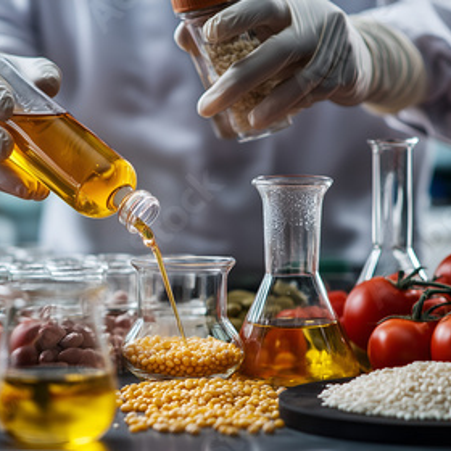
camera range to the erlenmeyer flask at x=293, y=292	0.96 meters
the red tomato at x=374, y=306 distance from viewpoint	0.99 meters
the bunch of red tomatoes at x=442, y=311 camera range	0.99 meters
